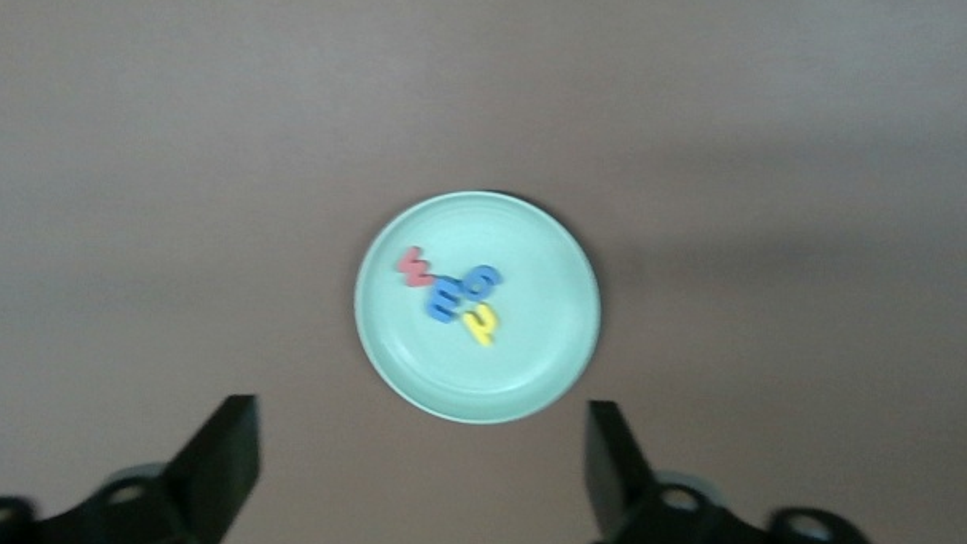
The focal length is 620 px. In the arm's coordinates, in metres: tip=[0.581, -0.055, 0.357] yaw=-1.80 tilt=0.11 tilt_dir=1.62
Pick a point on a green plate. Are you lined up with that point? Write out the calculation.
Green plate: at (537, 356)
Where the gripper would land: (493, 226)
Error right in the picture ≈ 0.037 m
Error up in the picture ≈ -0.113 m
Picture right, in the arm's axes = (cos(yaw), sin(yaw)) = (cos(-1.80), sin(-1.80)) = (-0.227, -0.974)
Picture up, in the arm's axes = (-sin(yaw), cos(yaw)) = (0.974, -0.227)
Move = error right × picture right + error up × picture up = 0.037 × (-0.227, -0.974) + (-0.113) × (0.974, -0.227) = (-0.118, -0.010) m
Target = tip + move = (0.581, -0.055) + (-0.118, -0.010) = (0.463, -0.065) m
Distance to move = √((-0.118)² + (-0.010)²) = 0.118 m
Lined up (within 0.02 m)? 0.118 ≥ 0.02, so no
